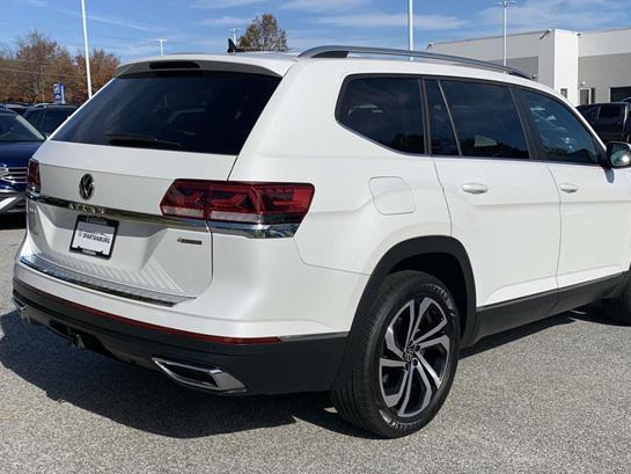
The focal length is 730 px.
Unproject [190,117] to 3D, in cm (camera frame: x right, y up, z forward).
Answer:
(-57, 54, 332)

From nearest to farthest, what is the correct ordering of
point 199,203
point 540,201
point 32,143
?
point 199,203
point 540,201
point 32,143

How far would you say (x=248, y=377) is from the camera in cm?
301

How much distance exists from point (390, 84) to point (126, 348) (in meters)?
1.82

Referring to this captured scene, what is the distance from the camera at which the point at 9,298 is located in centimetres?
615

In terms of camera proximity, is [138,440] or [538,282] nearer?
[138,440]

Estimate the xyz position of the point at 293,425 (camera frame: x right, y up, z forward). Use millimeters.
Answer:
(-113, -970, 3729)

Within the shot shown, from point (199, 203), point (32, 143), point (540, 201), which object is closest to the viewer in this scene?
point (199, 203)

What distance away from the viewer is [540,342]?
5.20 meters

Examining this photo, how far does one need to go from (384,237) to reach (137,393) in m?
1.80

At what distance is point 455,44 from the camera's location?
63916mm

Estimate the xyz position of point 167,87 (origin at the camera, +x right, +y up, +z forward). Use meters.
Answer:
(-0.72, 0.73, 3.56)

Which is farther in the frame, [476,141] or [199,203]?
[476,141]

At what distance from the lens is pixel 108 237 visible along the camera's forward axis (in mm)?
3372

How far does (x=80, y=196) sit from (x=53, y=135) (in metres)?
0.71

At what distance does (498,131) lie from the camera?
13.9 ft

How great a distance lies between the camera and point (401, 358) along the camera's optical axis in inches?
140

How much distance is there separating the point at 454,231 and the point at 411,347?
0.63 metres

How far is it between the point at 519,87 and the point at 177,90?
222cm

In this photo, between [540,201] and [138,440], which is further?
[540,201]

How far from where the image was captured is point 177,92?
3.49 metres

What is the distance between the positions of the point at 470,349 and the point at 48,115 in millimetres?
13057

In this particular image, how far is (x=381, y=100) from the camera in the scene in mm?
3584
